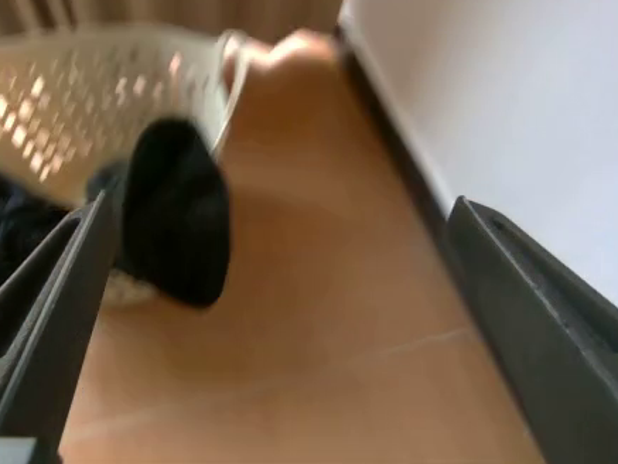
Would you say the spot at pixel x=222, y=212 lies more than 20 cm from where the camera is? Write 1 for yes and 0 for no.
1
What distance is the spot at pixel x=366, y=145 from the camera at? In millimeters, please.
1064
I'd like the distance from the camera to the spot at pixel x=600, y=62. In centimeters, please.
56.9
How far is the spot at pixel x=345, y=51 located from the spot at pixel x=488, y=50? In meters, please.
0.485
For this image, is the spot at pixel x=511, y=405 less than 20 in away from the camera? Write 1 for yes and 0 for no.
0
